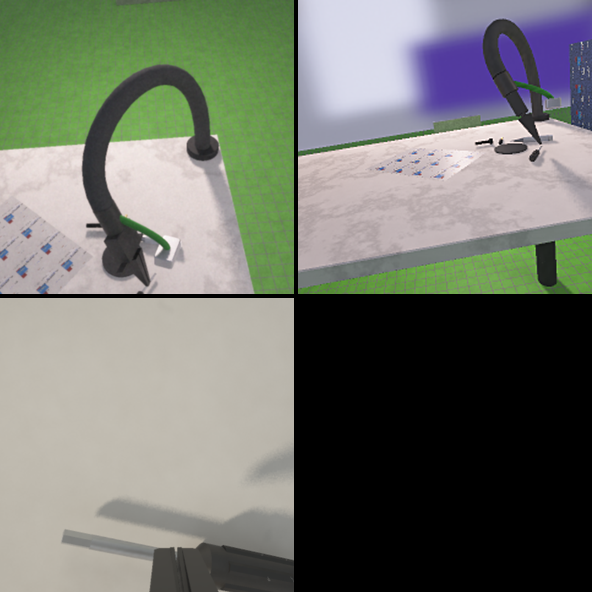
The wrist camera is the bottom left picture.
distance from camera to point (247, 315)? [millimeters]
approx. 119 millimeters
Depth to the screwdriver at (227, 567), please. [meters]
approx. 0.101 meters
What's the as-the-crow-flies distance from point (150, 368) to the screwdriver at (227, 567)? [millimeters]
approx. 81 millimeters
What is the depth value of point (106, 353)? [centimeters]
approx. 10.6 centimeters
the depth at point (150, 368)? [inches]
approx. 4.3 inches
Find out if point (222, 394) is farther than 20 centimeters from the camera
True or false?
false
